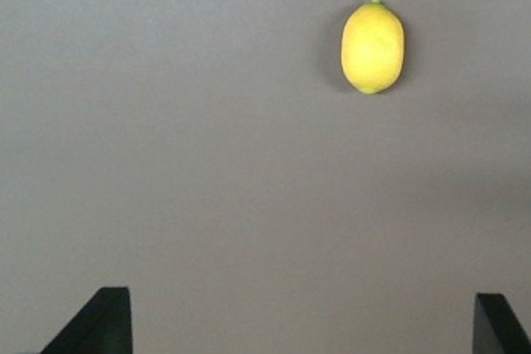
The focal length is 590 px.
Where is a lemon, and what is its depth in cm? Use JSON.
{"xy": [373, 41], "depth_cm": 55.4}
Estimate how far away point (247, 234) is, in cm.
63.8
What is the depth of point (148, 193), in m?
0.63
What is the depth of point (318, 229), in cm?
63.6
